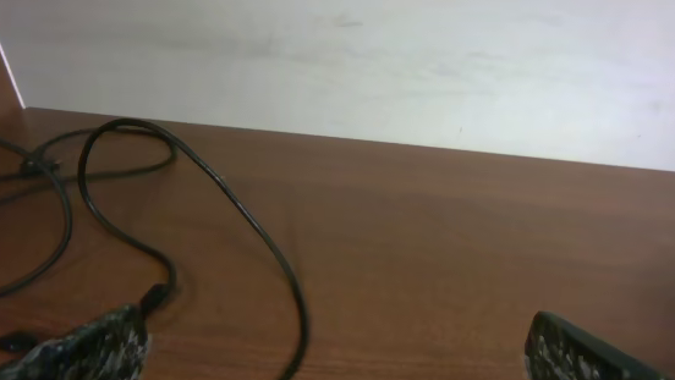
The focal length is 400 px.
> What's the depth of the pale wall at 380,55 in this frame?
0.560 m
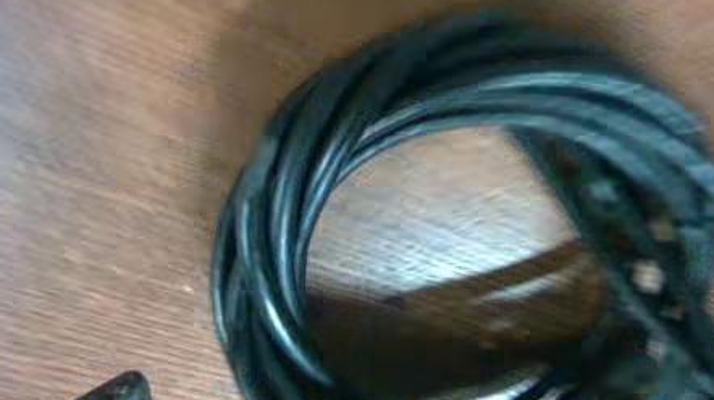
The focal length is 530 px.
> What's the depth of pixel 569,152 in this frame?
0.131 m
